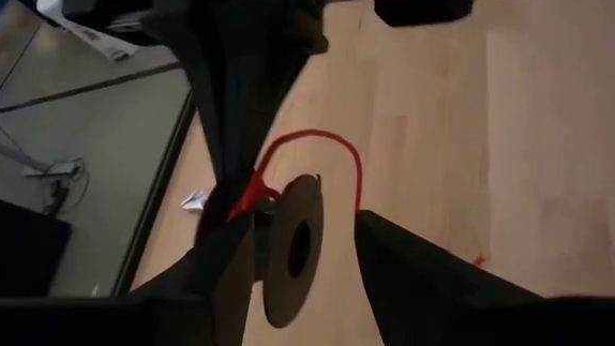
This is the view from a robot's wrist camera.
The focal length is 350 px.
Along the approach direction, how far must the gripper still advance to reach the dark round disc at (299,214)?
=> 43 mm
